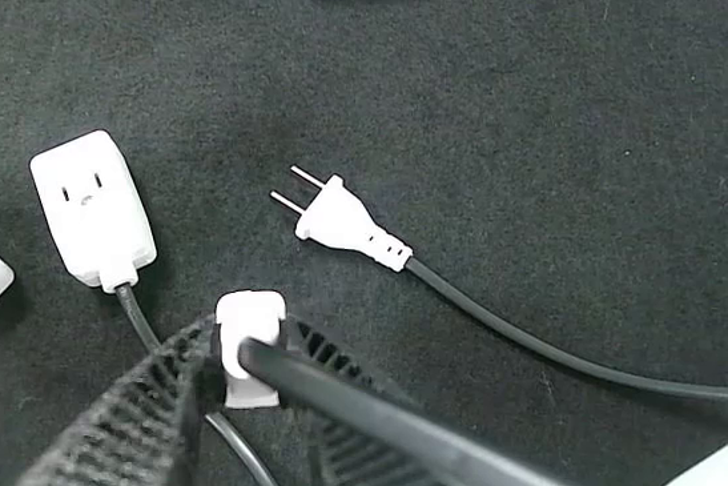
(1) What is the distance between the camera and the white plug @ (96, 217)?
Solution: I'd estimate 20.4 centimetres.
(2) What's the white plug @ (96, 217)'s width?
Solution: About 3.2 centimetres across.
